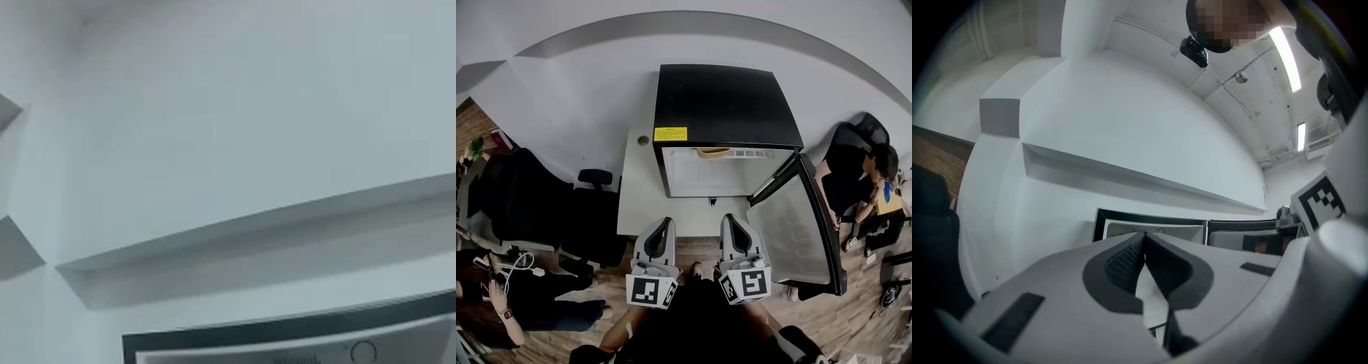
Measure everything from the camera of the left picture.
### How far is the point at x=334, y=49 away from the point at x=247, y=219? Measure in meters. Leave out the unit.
0.619

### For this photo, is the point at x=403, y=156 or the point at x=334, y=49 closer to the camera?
point at x=403, y=156

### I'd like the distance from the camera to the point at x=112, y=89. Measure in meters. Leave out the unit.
1.026

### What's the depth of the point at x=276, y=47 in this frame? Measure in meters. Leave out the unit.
0.859

